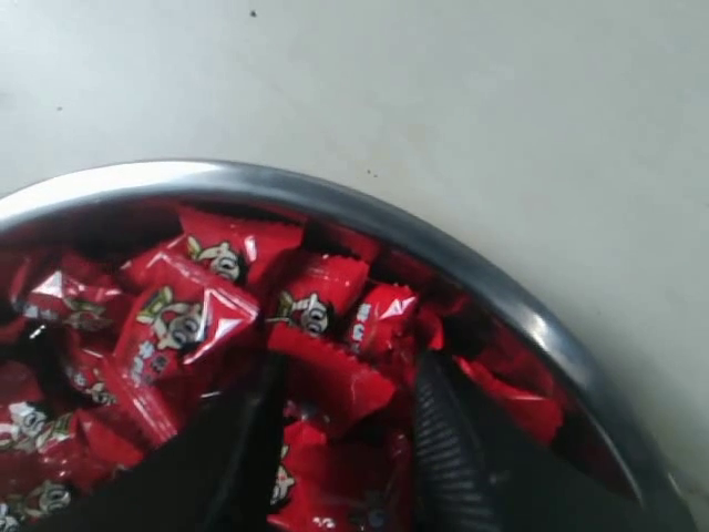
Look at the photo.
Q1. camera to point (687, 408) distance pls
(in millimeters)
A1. 146 millimeters.

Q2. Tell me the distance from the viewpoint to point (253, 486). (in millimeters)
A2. 88 millimeters.

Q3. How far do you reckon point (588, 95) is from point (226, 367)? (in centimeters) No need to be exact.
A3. 12 centimeters.

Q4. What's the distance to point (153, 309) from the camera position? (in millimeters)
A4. 126 millimeters.

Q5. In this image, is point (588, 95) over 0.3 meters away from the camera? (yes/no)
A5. No.

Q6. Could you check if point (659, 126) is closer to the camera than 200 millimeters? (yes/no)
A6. Yes.

